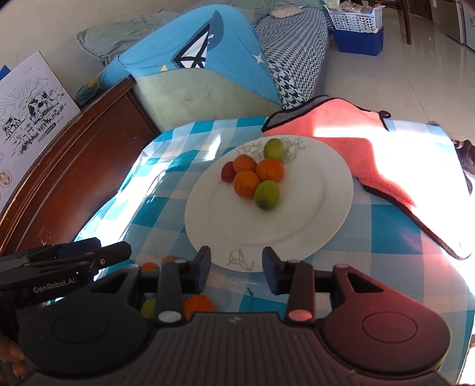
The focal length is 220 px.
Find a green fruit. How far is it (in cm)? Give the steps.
Location: (266, 194)
Edge pixels: (266, 180), (266, 210)
Size in the image = 210 - 180 = 30 px
True size ≈ 3.2 cm
Depth = focal length × true size / size in the image = 220 × 3.2 / 30 = 23.5 cm
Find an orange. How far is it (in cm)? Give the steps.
Location: (246, 181)
Edge pixels: (239, 196), (251, 171)
Size in the image = √((251 - 239)² + (196 - 171)²) = 28 px
True size ≈ 3.2 cm
Depth = focal length × true size / size in the image = 220 × 3.2 / 28 = 25.1 cm
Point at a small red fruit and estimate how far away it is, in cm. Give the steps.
Location: (228, 173)
Edge pixels: (228, 161), (228, 182)
Size in the image = 182 - 161 = 21 px
True size ≈ 2.9 cm
Depth = focal length × true size / size in the image = 220 × 2.9 / 21 = 30.4 cm
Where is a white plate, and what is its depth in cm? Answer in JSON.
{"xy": [312, 208], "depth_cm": 22.4}
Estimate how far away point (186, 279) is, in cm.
9.1
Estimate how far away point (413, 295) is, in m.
0.13
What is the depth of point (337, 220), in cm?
19.3
